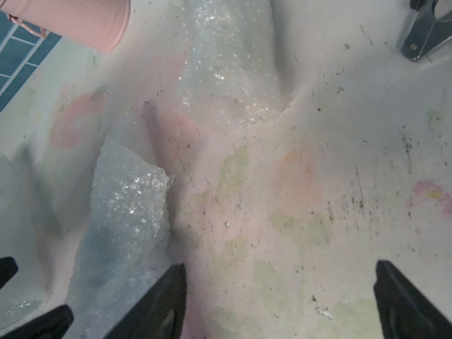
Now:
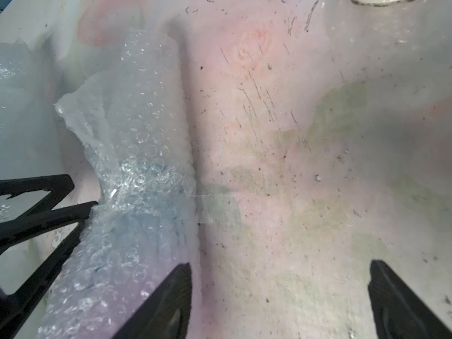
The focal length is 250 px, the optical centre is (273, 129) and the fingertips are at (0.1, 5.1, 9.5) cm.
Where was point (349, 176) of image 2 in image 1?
[245, 218]
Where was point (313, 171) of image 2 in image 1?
[223, 220]
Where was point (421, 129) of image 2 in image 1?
[281, 174]
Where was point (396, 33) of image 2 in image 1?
[257, 112]
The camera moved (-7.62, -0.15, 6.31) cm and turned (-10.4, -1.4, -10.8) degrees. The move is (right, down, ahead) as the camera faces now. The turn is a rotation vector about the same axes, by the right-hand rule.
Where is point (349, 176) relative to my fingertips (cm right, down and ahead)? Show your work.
Match in image 1: (245, 218)
Lens distortion: small
With the camera's turn undone = (245, 218) rotated by (10.4, 1.4, 10.8) degrees = (241, 164)
Disparity in x = 241 - 349 = -108 px
Pixels from centre = 241 - 273 = -32 px
Depth = (focal length * move right - pixels from centre * move ahead) / disparity = (250 * (-7.62) - (-32) * 6.31) / (-108) = (-1905 - (-201.92)) / (-108) = -1703.08 / (-108) = 15.8 cm
Right of the camera ~ 4.8 cm
Down from the camera ~ 2.7 cm
From the fingertips = (right, down, depth) - fingertips = (4.8, 2.7, 15.8) - (0.1, 5.1, 9.5) = (4.7, -2.4, 6.3) cm
Between the fingers? no
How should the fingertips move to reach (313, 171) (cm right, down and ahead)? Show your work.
Match in image 1: (223, 220)
Lens distortion: small
With the camera's turn undone = (223, 220) rotated by (10.4, 1.4, 10.8) degrees = (220, 162)
Disparity in x = 220 - 313 = -93 px
Pixels from centre = 220 - 273 = -53 px
Depth = (focal length * move right - pixels from centre * move ahead) / disparity = (250 * (-7.62) - (-53) * 6.31) / (-93) = (-1905 - (-334.43)) / (-93) = -1570.57 / (-93) = 16.9 cm
Right of the camera ~ 2.7 cm
Down from the camera ~ 2.6 cm
From the fingertips = (right, down, depth) - fingertips = (2.7, 2.6, 16.9) - (0.1, 5.1, 9.5) = (2.6, -2.5, 7.4) cm
Between the fingers? no
